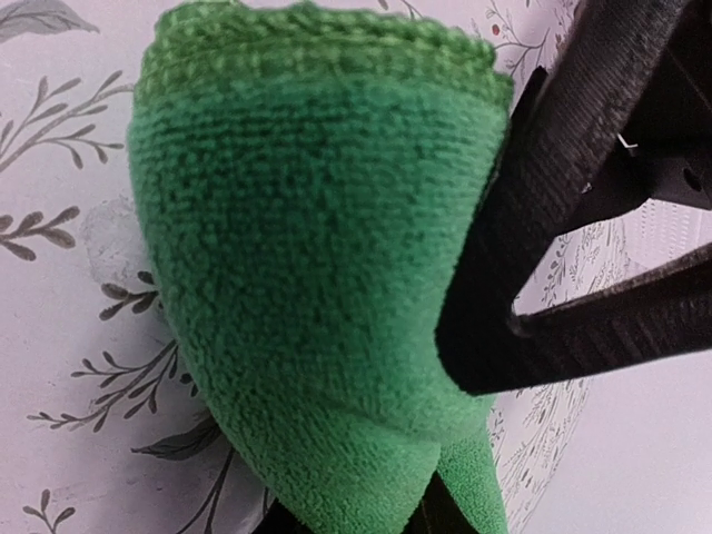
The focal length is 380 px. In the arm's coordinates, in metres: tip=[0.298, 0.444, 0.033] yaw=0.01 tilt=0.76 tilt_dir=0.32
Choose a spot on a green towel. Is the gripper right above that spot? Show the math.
Green towel: pixel (313, 145)
Where the gripper would land: (309, 419)
Gap right in the picture ≈ -0.027 m
Gap up in the picture ≈ 0.076 m
Picture right, in the arm's axes = (cos(yaw), sin(yaw)) = (cos(0.01), sin(0.01)) = (1.000, 0.010)
Picture up, in the arm's axes = (-sin(yaw), cos(yaw)) = (-0.010, 1.000)
Move = gap right · picture right + gap up · picture up = -0.027 · (1.000, 0.010) + 0.076 · (-0.010, 1.000) = (-0.028, 0.076) m
New position = tip + move = (0.298, 0.444) + (-0.028, 0.076) = (0.270, 0.520) m
Distance to move = √((-0.028)² + 0.076²) = 0.081 m
Lined up (within 0.02 m)? 0.081 ≥ 0.02, so no
